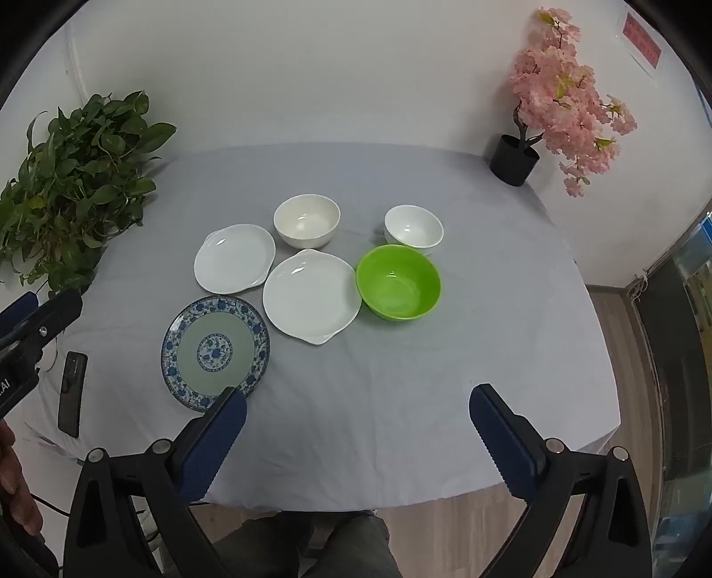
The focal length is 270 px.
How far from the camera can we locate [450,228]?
512 millimetres

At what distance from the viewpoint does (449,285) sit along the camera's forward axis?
0.448m

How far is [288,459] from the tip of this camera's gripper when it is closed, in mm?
256

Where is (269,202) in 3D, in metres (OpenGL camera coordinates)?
(-0.175, 0.213, -0.507)

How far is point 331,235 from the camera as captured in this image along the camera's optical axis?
0.449 metres

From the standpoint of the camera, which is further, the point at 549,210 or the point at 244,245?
the point at 549,210

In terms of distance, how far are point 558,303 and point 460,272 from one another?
0.238m

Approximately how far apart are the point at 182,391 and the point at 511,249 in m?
0.655

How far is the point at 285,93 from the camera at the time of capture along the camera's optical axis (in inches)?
19.58

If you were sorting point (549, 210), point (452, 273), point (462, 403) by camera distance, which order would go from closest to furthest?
point (462, 403) < point (452, 273) < point (549, 210)

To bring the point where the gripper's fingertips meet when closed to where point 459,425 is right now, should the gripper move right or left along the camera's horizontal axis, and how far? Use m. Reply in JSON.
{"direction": "right", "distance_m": 0.145}

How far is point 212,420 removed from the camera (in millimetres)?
78

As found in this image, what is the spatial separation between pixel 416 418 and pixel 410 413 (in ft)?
0.037

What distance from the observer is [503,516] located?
851 mm

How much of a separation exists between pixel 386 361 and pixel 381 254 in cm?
16.3

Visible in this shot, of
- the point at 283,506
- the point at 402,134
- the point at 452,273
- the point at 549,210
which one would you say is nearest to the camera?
the point at 283,506

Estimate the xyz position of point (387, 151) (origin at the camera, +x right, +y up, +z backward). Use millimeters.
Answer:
(81, 407, -628)

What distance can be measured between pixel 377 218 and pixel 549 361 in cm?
41.9

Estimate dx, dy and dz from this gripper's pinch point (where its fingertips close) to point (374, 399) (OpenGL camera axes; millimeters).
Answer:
(24, -86, -226)

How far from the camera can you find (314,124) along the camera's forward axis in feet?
1.934

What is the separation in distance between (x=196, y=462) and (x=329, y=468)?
0.293 metres

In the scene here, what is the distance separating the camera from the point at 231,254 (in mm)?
440

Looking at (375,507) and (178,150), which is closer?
(375,507)

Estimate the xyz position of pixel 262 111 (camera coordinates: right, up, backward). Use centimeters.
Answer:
(-23.7, 49.8, -53.4)

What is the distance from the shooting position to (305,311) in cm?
40.4

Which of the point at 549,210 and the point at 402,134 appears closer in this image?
the point at 402,134

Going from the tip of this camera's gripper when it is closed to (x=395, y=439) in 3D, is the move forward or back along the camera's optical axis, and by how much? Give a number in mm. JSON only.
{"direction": "forward", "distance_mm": 204}
